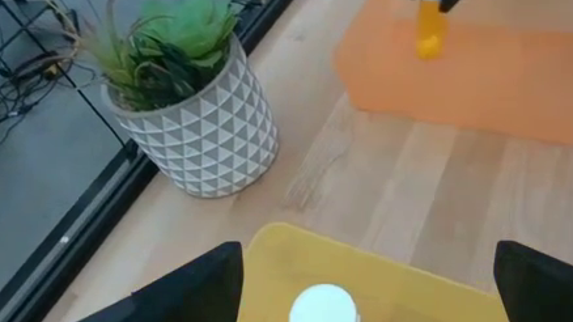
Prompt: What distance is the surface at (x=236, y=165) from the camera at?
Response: 0.419 metres

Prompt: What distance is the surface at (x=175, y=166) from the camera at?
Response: 0.410 metres

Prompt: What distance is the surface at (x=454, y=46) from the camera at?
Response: 0.489 metres

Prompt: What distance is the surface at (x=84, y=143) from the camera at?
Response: 2.206 metres

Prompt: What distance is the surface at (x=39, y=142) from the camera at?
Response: 2.320 metres

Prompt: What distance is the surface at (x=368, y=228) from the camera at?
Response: 0.372 metres

